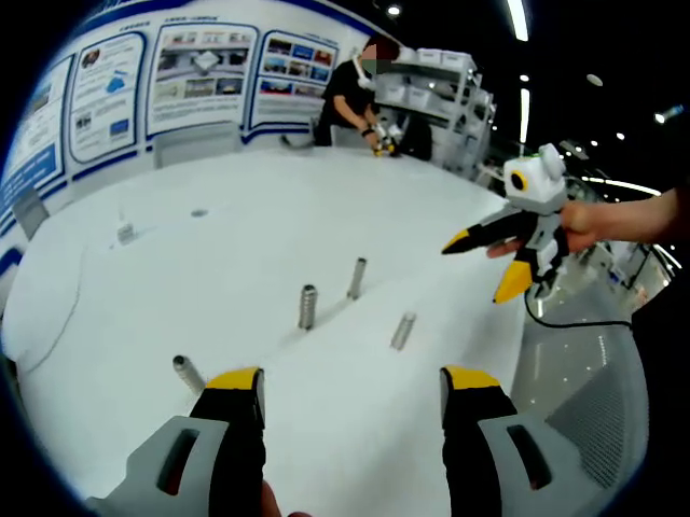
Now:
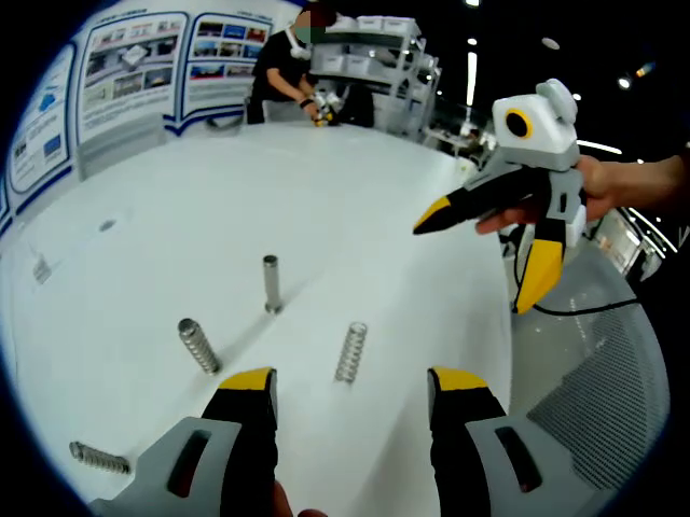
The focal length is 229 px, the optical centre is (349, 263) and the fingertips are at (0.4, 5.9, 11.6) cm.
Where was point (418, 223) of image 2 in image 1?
[446, 247]
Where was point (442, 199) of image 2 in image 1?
[464, 231]
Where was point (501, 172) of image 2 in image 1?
[507, 214]
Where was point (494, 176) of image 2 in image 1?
[502, 216]
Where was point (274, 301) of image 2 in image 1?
[354, 291]
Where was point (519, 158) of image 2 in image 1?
[519, 204]
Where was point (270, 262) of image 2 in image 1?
[362, 263]
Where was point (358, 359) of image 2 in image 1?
[406, 337]
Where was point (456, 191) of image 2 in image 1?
[474, 226]
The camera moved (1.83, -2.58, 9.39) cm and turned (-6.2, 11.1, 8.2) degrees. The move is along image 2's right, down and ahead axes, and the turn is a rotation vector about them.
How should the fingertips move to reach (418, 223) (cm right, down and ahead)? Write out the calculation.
Same point in image 1: (446, 247)
Lens distortion: too large to triangulate
Estimated depth ~ 21.1 cm
Right of the camera ~ 6.7 cm
Down from the camera ~ -3.9 cm
From the fingertips = (right, down, depth) - fingertips = (6.7, -3.9, 21.1) - (0.4, 5.9, 11.6) = (6.3, -9.8, 9.5) cm
Would the fingertips close on that exact spot? no
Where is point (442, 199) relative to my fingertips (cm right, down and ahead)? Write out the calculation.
Same point in image 1: (464, 231)
Lens distortion: too large to triangulate
Estimated depth ~ 20.1 cm
Right of the camera ~ 9.0 cm
Down from the camera ~ -6.1 cm
From the fingertips = (right, down, depth) - fingertips = (9.0, -6.1, 20.1) - (0.4, 5.9, 11.6) = (8.6, -12.0, 8.5) cm
Would the fingertips close on that exact spot? no
